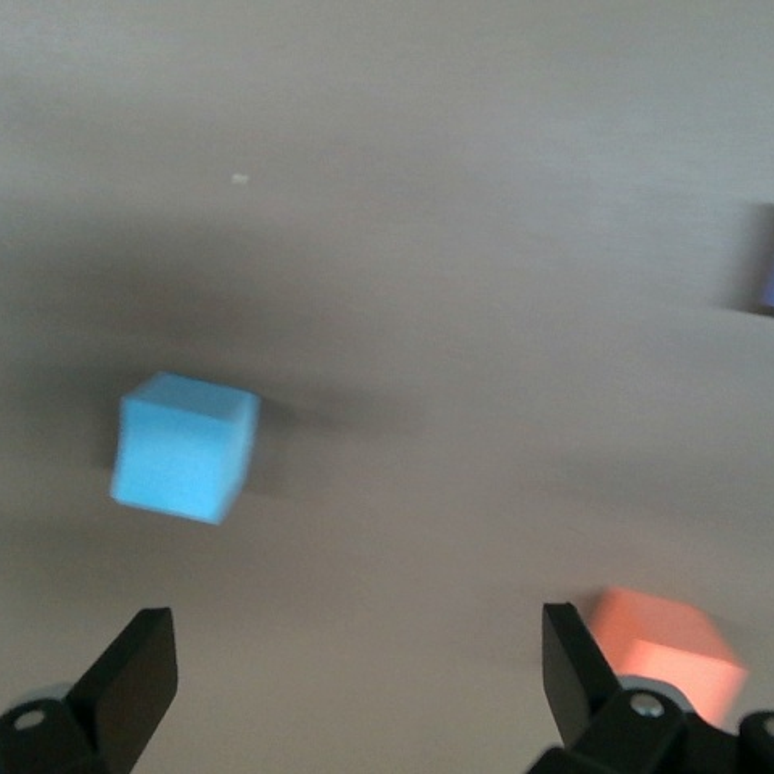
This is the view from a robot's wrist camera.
The horizontal direction the blue block located at <187, 428> must move in the image to reach the orange block located at <657, 637> is right.
The orange block located at <657, 637> is the target; the vertical direction the blue block located at <187, 428> needs to travel in the image is down.
